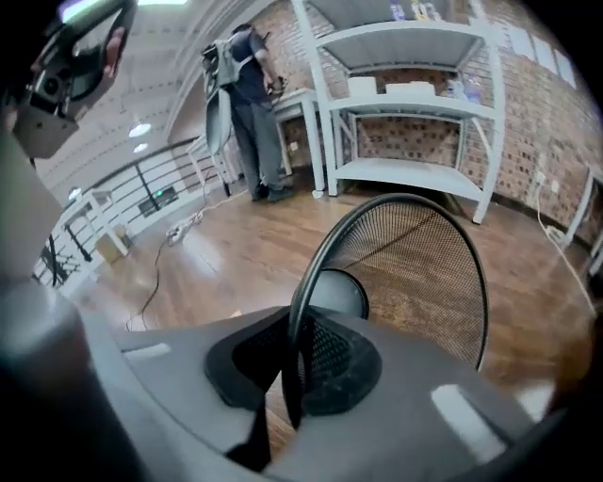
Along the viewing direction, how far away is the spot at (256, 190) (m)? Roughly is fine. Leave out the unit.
1.12
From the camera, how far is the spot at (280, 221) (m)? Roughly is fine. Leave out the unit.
0.79
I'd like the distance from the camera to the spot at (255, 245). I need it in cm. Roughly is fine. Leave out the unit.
65
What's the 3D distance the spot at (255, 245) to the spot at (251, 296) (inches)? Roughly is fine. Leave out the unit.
11
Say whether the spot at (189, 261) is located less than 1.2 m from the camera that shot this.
yep
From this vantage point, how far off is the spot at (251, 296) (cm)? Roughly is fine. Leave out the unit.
43
